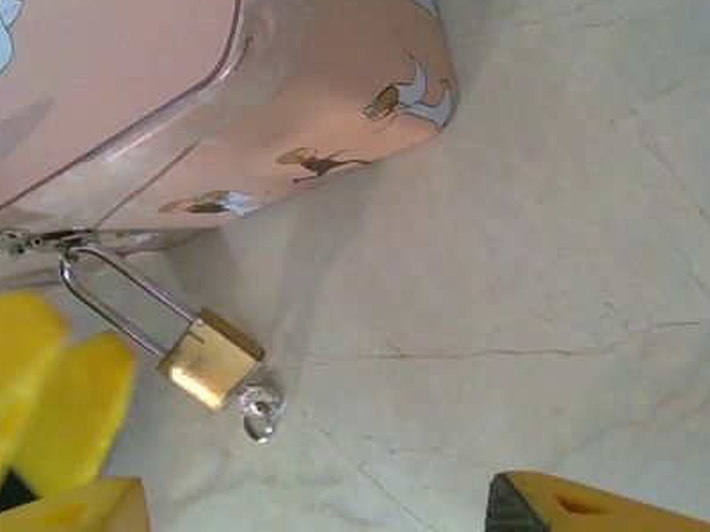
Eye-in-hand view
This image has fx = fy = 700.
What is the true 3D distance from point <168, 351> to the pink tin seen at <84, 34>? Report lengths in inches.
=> 4.9
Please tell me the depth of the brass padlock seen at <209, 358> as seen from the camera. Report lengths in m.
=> 0.228
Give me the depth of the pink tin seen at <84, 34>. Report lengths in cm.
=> 16.8
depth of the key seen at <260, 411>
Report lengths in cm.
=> 24.5
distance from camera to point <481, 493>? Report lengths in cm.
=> 19.7
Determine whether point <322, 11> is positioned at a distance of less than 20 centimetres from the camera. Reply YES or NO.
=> YES
